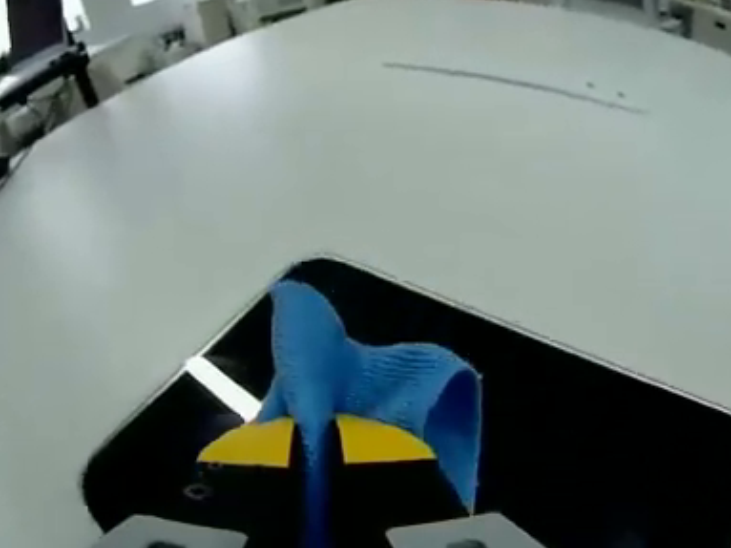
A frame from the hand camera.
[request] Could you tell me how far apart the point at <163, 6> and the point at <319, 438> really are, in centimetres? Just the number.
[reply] 540.0
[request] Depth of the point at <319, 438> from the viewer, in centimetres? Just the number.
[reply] 10.2
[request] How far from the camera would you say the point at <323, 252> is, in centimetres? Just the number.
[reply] 20.4
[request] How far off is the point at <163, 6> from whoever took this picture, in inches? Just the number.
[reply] 144.4
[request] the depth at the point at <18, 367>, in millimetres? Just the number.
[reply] 158
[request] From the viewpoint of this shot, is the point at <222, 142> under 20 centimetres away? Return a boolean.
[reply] False
